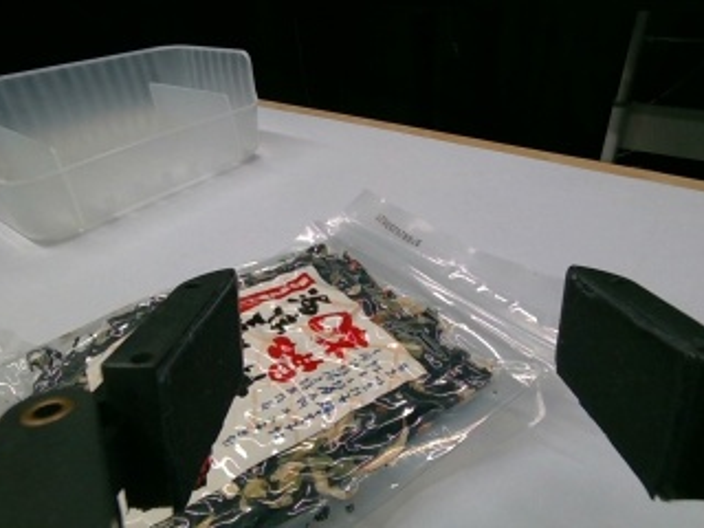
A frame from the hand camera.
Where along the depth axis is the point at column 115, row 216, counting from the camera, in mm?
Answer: 368
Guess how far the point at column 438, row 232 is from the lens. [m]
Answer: 0.322
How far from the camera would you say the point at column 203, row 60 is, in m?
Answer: 0.466
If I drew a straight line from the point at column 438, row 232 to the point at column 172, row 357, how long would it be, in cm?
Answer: 26.9
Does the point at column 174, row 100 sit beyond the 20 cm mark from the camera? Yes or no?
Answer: yes
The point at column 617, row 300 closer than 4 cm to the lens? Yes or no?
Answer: no
